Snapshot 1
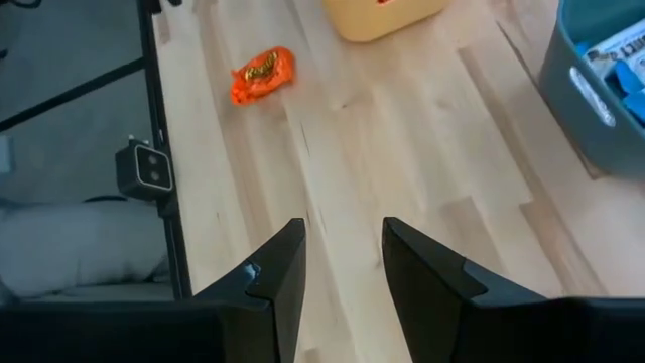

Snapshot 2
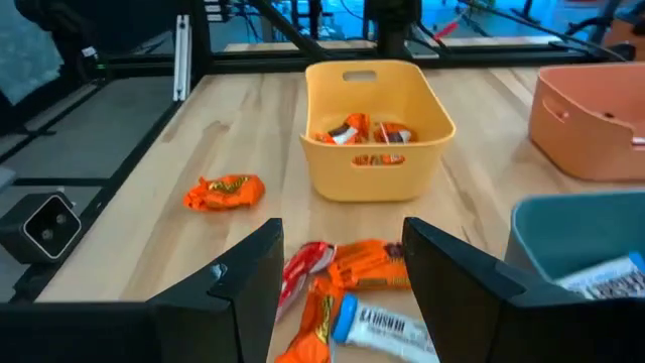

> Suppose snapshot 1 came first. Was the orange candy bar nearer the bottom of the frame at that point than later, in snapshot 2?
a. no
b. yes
a.
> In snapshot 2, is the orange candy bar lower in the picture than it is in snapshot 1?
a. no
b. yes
b.
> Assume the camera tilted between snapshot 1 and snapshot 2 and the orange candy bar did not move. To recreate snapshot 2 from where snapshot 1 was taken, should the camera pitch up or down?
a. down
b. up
b.
